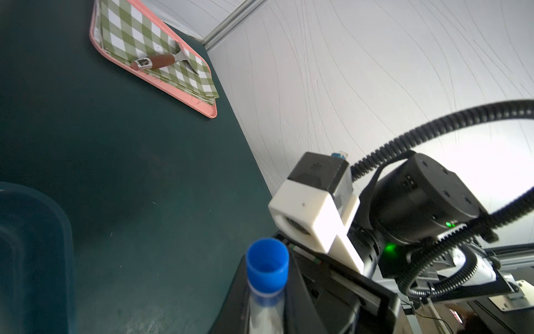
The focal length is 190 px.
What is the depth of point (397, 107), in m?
0.557
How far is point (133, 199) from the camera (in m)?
0.287
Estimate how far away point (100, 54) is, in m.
0.328
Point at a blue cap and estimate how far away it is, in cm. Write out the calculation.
Location: (267, 254)
Edges: (246, 265), (288, 265)
Span in pixels = 288 - 246 = 42 px
Actual span ≈ 1.4 cm
Depth = focal length × actual span / span in pixels = 190 × 1.4 / 42 = 6.3 cm
